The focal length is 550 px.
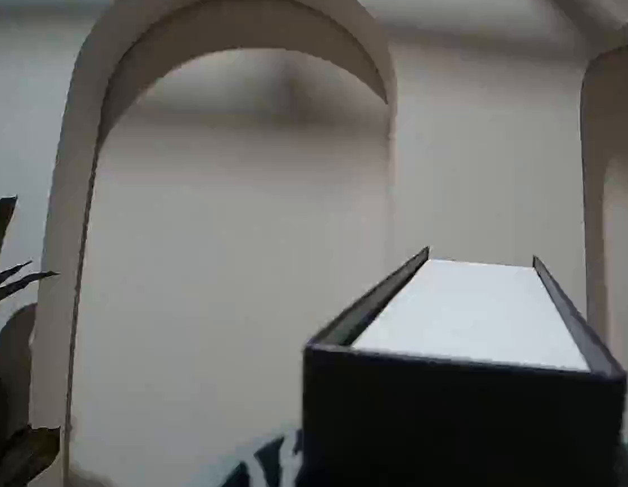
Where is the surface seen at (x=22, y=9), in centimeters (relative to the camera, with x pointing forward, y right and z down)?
(145.5, -76.4, -59.6)

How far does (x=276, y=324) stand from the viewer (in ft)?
4.79

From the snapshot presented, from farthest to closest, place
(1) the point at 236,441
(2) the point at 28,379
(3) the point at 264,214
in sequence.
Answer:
(3) the point at 264,214 → (1) the point at 236,441 → (2) the point at 28,379

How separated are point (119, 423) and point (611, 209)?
1.48 m

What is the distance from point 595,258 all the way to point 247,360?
3.315 ft

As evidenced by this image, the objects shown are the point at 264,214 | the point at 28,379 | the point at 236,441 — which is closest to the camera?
the point at 28,379

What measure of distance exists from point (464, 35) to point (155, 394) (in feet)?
4.00

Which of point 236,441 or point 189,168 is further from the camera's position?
point 189,168

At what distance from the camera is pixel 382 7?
4.668 ft

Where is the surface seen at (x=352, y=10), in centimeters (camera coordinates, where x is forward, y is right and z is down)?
(148.5, 8.8, -62.9)

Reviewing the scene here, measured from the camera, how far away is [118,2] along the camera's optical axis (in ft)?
4.79

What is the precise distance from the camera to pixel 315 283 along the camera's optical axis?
1.48 metres

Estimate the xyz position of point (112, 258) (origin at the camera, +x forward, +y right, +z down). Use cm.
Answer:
(151.9, -52.8, 3.8)

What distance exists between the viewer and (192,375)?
144.9 cm

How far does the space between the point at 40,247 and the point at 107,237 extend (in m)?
0.22

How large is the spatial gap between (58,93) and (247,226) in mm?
555

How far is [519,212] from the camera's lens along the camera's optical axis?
1298mm

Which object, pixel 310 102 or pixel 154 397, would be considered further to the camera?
pixel 310 102

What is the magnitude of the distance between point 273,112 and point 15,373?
90.2 cm

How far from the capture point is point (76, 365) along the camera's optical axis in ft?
4.83

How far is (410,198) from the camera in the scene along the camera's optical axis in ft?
4.32

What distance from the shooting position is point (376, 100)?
1574mm
